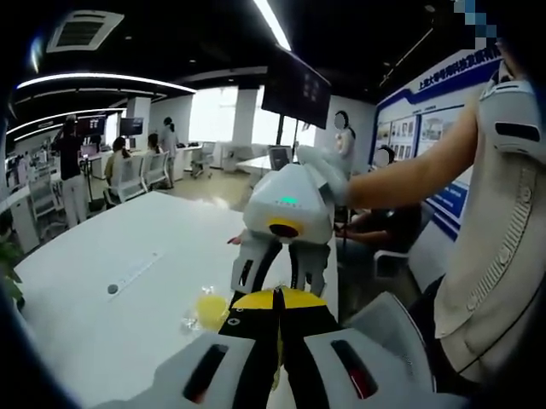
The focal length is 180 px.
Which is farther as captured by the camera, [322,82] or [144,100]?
[144,100]

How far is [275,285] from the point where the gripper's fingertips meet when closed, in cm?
40.7

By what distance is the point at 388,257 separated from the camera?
915 mm

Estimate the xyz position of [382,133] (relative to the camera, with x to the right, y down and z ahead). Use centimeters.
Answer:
(229.7, -154.0, 320.5)

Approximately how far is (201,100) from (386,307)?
6165mm

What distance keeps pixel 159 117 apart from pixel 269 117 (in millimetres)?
4185

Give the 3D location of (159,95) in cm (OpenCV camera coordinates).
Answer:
(-430.2, -397.5, 466.1)

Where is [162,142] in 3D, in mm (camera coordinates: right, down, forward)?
(-2305, -1246, 2965)

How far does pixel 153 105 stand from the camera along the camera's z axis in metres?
4.886

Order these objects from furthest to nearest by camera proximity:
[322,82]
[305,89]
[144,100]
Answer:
[144,100] > [322,82] > [305,89]

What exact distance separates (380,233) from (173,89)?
6569 millimetres

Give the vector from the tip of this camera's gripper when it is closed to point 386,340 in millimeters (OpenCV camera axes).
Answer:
(220, 218, 103)

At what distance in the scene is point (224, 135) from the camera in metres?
4.859

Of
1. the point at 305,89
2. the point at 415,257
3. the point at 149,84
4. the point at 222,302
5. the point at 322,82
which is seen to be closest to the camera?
the point at 222,302

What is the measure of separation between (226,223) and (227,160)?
4.345 m

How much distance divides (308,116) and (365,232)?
84.4 cm

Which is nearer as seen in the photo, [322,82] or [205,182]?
[322,82]

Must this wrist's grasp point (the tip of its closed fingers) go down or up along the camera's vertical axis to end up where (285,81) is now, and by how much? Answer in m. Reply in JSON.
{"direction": "up", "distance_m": 0.641}

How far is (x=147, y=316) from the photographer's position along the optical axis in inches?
11.42

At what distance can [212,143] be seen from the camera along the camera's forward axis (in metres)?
4.590

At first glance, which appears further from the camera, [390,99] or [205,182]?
[205,182]

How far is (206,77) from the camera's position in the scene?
11.680 feet

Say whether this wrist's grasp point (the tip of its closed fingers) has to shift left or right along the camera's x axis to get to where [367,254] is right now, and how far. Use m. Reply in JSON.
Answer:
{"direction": "right", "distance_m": 0.577}

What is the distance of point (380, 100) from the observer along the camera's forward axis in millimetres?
3355

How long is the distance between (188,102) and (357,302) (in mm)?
6467

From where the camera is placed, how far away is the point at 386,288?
0.998 metres

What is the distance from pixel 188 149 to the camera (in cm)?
406.0
